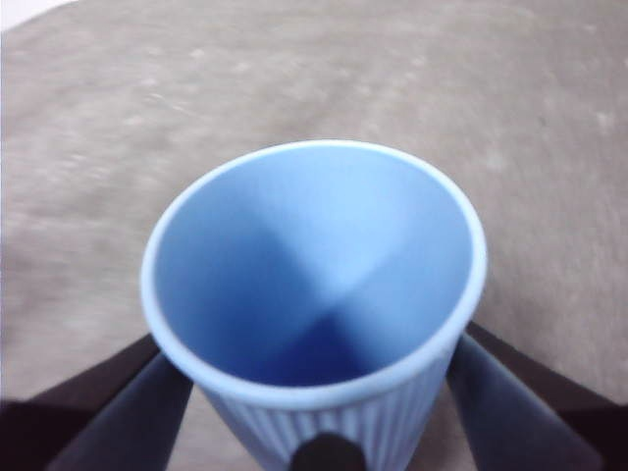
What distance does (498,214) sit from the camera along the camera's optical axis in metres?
0.26

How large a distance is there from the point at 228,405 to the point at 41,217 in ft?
1.06

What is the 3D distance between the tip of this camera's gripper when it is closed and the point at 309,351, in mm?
30

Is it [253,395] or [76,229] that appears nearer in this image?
[253,395]

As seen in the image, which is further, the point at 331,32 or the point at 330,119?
the point at 331,32

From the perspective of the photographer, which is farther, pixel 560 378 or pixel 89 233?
pixel 89 233

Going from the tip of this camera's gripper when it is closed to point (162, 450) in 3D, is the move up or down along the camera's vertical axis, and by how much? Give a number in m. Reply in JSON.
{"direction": "down", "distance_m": 0.025}

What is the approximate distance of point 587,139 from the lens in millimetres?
297

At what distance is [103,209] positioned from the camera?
328 millimetres

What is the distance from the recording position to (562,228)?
0.25 m

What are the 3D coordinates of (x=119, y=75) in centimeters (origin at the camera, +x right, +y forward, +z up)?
(-23.4, 51.4, 18.4)

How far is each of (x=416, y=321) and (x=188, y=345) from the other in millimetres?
64

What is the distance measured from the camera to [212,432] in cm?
19.7

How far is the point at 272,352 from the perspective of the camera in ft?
0.49

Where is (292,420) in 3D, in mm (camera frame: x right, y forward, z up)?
(-5, 75, -31)

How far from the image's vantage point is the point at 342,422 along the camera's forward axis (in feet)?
0.25

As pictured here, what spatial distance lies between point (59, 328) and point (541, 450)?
0.26 meters

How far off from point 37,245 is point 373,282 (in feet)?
0.90

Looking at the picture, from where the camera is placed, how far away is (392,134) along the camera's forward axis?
1.114 feet

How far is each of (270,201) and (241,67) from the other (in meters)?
0.40

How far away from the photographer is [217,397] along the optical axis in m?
0.08

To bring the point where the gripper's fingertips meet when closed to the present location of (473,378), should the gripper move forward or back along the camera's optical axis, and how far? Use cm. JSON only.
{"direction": "back", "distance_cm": 2.5}

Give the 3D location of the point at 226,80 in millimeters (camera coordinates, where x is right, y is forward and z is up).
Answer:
(-99, 457, 158)

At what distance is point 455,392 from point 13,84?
639 mm

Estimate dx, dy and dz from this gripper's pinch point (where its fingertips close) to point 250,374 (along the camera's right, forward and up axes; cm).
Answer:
(-2.2, 0.6, -1.8)

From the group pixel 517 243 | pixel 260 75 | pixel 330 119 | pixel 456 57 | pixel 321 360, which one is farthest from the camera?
pixel 260 75

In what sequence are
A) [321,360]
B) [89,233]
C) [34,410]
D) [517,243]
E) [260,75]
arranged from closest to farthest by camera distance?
[34,410]
[321,360]
[517,243]
[89,233]
[260,75]
